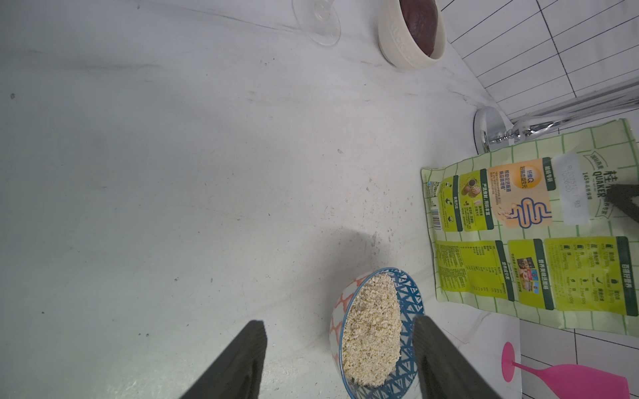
In this picture, how far from the camera is the bowl at (x=408, y=300)? Use cm.
About 25.5 cm

In terms of depth, which comes first from the camera: pixel (x=74, y=176) or pixel (x=306, y=131)?
Pixel (x=74, y=176)

Find the distance between pixel (x=436, y=152) and the camera. Use cm.
About 40.7 cm

